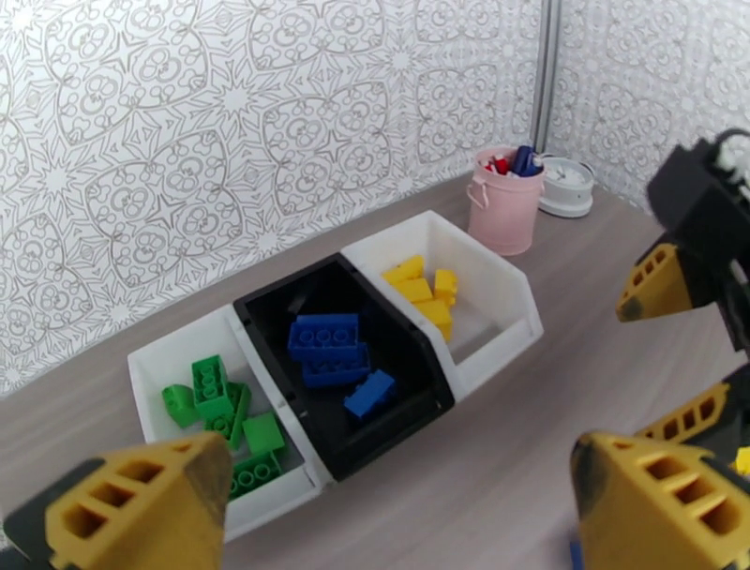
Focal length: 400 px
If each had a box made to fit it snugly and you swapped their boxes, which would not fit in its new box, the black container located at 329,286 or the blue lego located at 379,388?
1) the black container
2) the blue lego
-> 1) the black container
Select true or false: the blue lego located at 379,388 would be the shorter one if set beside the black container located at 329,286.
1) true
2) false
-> 1) true
